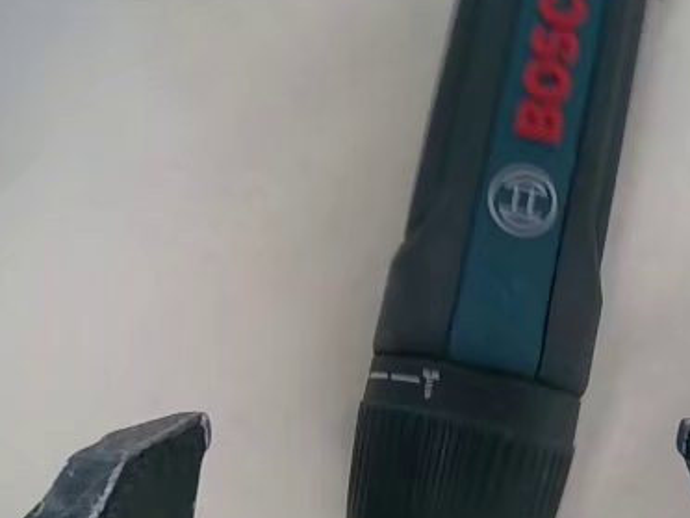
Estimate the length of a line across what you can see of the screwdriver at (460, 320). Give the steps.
Actual size: about 3.5 cm
Edges: (383, 304), (591, 348)
Apparent size = sqrt((591 - 383)^2 + (348 - 304)^2) = 213 px
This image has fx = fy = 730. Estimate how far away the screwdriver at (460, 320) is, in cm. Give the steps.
Distance = focal length * actual size / apparent size = 730 * 3.5 / 213 = 12.0 cm
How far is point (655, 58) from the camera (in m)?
0.146
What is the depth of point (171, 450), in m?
0.090
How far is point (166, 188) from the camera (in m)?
0.149
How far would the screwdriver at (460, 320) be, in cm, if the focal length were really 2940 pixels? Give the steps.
Distance = focal length * actual size / apparent size = 2940 * 3.5 / 213 = 48.3 cm
